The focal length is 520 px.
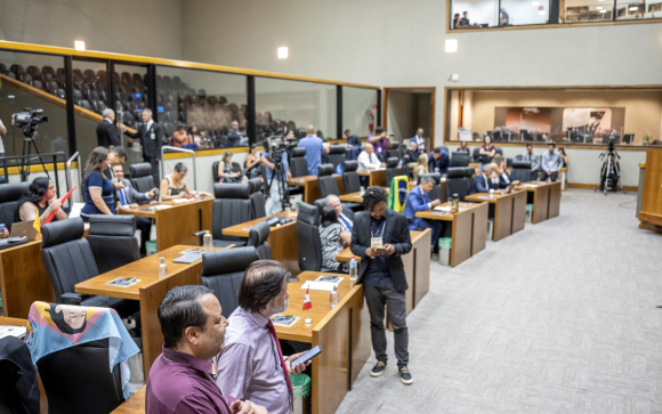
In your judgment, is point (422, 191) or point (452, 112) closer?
point (422, 191)

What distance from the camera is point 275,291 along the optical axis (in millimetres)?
2239

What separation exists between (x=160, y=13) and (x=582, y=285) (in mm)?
16544

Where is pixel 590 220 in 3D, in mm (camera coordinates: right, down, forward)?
(5192, 273, 10237)

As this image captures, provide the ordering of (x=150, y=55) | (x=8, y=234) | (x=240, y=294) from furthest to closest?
(x=150, y=55) → (x=8, y=234) → (x=240, y=294)

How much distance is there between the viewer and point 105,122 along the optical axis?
7.98m

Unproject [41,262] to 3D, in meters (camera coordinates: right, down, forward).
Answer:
(-2.70, 0.52, 4.86)

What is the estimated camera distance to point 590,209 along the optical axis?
1153cm

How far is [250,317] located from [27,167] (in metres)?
6.28

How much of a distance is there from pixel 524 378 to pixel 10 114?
7520 millimetres

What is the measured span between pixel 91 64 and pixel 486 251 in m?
6.84

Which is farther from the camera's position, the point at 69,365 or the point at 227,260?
the point at 227,260

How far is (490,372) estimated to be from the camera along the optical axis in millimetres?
4247

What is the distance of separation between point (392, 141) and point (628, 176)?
6.69 meters

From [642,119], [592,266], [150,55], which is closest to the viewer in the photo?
[592,266]

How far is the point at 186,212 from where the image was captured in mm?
6958

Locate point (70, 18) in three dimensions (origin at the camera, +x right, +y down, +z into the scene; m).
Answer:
(-7.35, -5.31, 14.60)

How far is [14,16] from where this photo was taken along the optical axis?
13217mm

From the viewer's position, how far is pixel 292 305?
3.80 m

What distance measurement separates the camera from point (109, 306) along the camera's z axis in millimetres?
4199

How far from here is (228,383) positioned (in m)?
2.21

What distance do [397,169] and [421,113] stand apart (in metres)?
9.22

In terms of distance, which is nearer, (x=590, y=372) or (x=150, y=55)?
(x=590, y=372)
